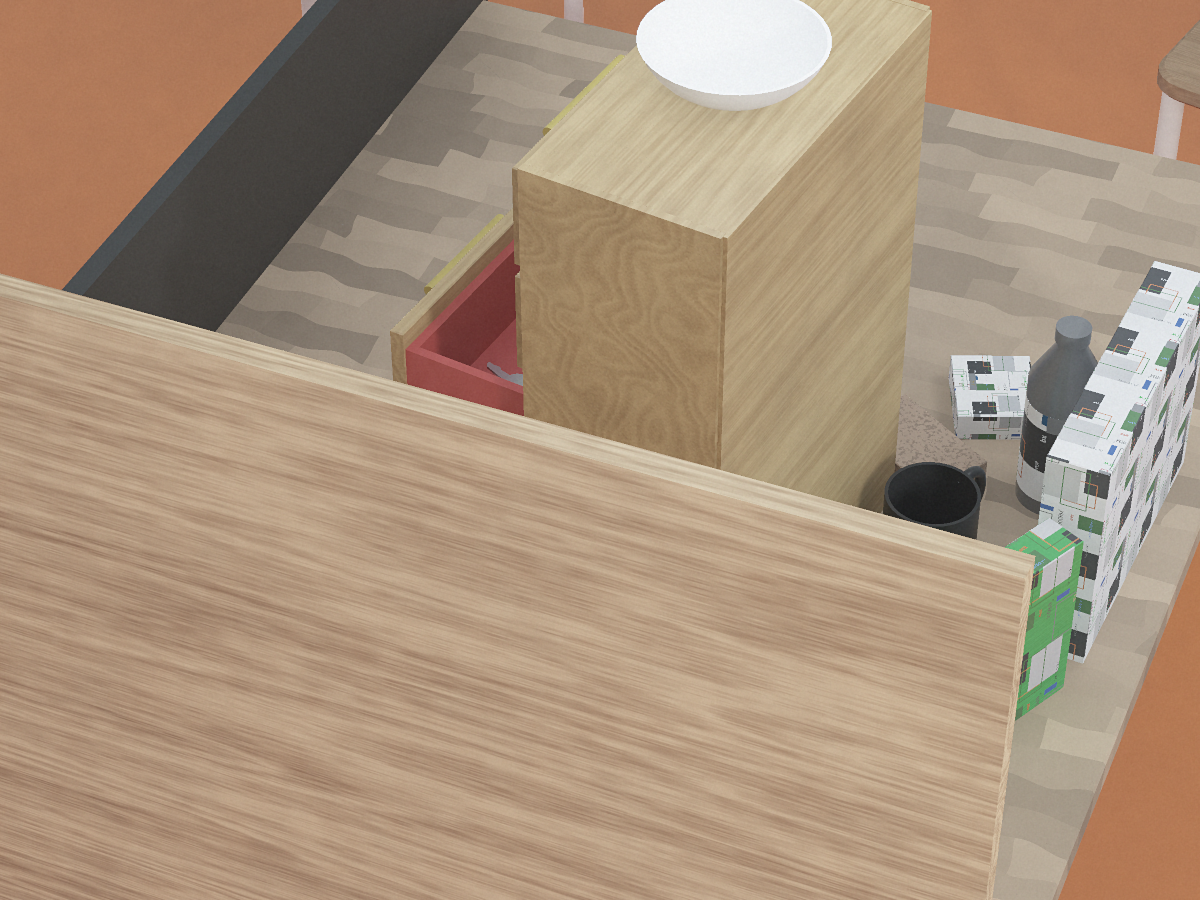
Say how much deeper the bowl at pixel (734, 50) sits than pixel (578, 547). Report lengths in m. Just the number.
0.43
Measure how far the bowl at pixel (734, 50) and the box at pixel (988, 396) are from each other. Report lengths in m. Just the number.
0.56
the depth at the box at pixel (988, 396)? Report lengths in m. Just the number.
2.71
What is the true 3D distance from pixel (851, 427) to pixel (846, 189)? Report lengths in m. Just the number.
0.27
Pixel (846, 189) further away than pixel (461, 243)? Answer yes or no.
no
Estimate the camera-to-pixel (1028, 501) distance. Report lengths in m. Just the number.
2.63
